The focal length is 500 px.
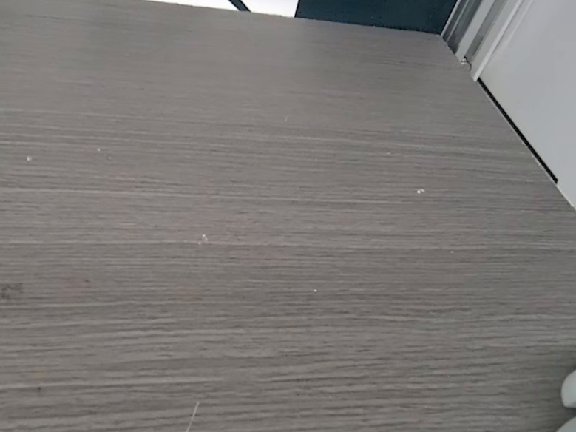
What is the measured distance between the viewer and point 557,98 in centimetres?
43.8

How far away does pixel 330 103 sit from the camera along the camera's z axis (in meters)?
0.346

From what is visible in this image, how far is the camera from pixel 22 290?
176mm

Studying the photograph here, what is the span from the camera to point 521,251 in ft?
0.938

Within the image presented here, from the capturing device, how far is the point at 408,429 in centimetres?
18.5

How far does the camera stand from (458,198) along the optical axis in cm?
30.7

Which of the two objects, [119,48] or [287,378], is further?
[119,48]

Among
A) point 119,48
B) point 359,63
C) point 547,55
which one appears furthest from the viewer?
point 547,55

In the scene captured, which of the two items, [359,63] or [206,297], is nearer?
[206,297]

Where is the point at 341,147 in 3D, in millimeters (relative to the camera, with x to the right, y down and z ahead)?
(27, -35, 312)

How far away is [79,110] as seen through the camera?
268 millimetres

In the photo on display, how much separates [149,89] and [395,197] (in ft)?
0.502

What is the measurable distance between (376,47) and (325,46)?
4.5cm

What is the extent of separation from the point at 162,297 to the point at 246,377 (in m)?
0.047

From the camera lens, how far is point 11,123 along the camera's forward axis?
0.244 meters

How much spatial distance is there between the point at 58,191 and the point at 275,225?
0.103m

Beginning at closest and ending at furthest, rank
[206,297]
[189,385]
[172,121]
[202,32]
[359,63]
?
[189,385]
[206,297]
[172,121]
[202,32]
[359,63]

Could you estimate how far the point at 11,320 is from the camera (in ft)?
0.543

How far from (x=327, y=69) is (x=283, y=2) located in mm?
115

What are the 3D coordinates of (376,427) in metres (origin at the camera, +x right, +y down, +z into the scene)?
(0.031, 0.073, 0.181)

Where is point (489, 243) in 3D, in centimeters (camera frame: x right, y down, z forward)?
(10.1, 1.7, 28.4)

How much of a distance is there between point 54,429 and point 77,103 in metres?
0.181

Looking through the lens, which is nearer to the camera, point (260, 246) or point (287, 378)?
point (287, 378)
